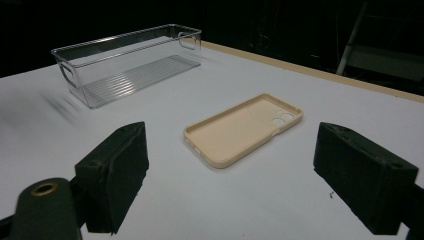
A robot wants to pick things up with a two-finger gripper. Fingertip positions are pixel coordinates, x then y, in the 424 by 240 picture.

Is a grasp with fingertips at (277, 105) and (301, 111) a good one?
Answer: No

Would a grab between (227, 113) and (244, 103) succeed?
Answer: No

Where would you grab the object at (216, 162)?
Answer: [[219, 109], [232, 118]]

